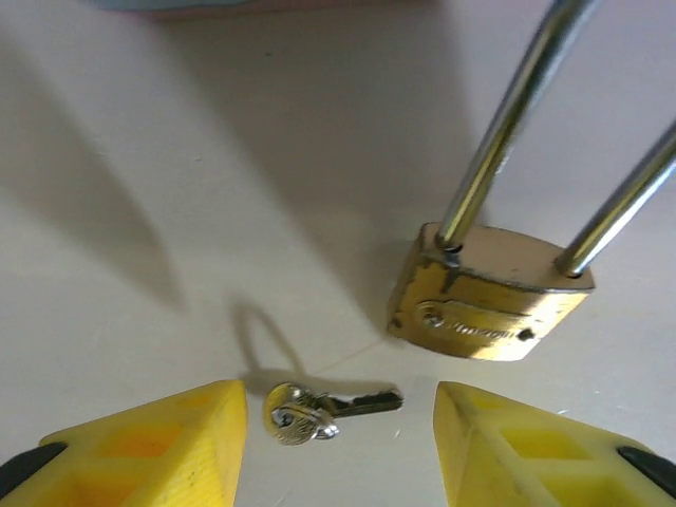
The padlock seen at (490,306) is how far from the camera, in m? About 0.070 metres from the camera.
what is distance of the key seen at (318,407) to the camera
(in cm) Around 10.2 centimetres.
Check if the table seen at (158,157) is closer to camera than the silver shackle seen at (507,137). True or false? False
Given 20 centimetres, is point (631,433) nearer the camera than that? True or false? True
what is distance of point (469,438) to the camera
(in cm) Roughly 7.2 centimetres.
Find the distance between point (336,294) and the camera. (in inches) That's 3.7 inches.
